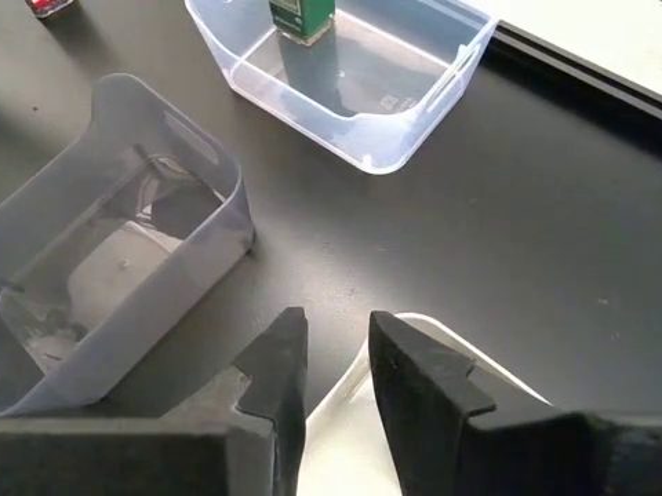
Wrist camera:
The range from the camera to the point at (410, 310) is three hundred thirteen millimetres.
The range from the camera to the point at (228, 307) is three hundred eighteen millimetres.
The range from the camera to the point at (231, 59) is three hundred forty-seven millimetres.
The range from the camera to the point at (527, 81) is three hundred eighty-one millimetres.
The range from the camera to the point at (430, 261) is three hundred twenty-six millimetres.
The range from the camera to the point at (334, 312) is three hundred fourteen millimetres.
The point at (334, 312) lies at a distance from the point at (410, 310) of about fifty-two millimetres.
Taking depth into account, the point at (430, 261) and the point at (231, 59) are two hundred seventeen millimetres apart.
